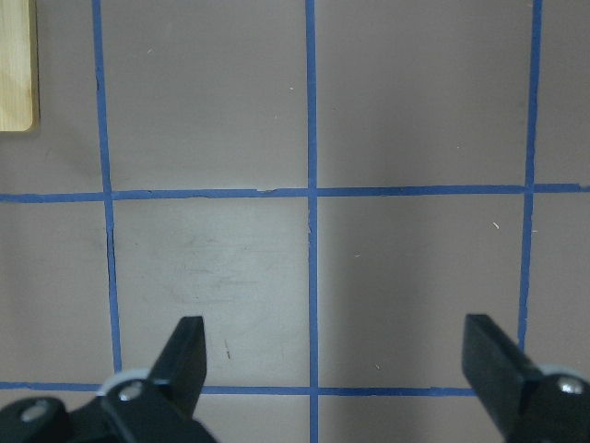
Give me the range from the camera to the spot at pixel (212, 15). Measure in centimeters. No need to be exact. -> 47
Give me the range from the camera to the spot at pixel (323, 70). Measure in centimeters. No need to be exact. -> 47
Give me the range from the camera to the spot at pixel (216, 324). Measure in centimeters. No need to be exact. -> 51
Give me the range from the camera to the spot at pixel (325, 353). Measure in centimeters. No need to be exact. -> 51
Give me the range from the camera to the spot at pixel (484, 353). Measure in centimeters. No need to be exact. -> 13
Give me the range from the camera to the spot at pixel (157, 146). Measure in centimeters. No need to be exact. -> 49
